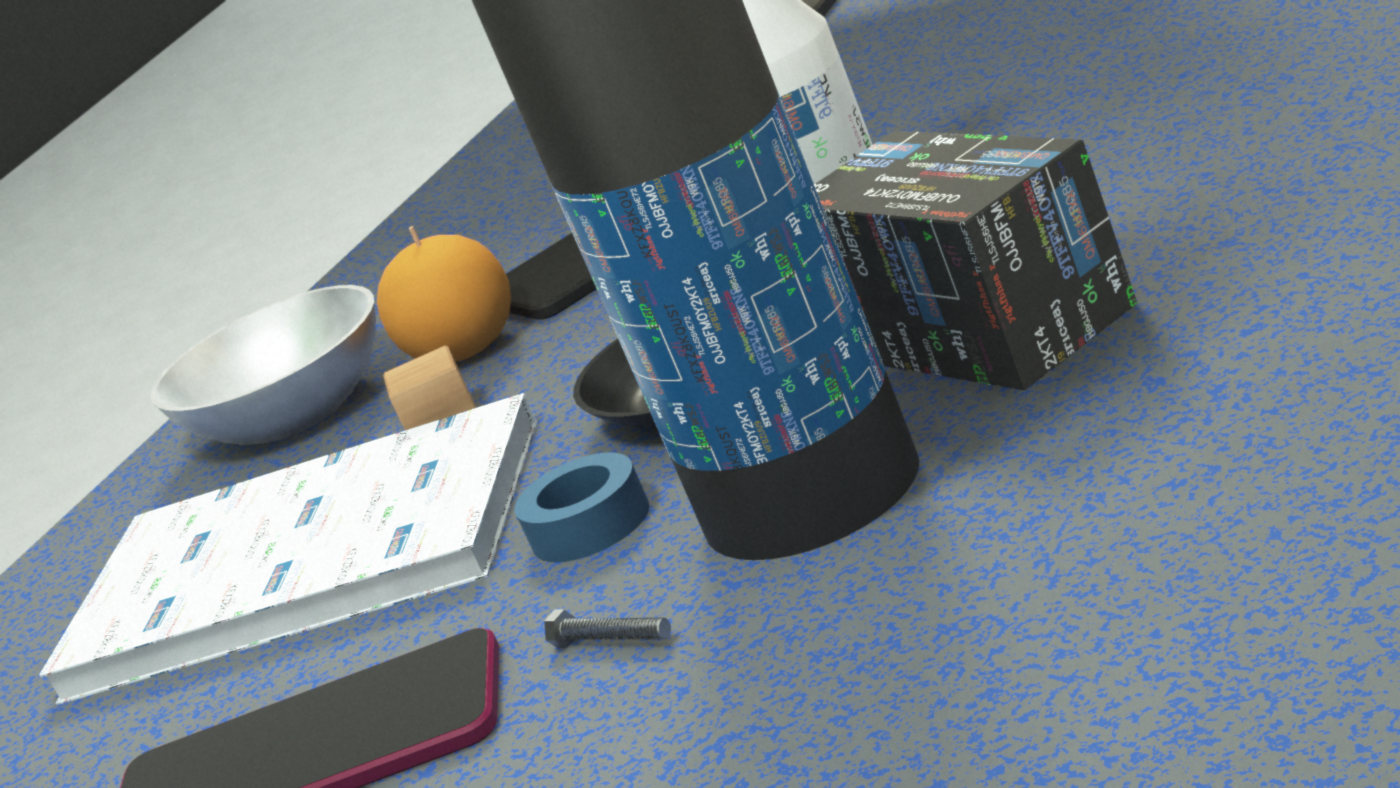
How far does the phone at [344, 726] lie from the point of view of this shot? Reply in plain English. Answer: The distance between the lens and the phone at [344, 726] is 86.8 centimetres.
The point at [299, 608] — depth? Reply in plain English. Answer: From where the picture was taken, the point at [299, 608] is about 96.9 centimetres away.
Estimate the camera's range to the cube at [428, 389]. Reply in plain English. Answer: Along the camera's viewing axis, the cube at [428, 389] is 108.2 centimetres out.
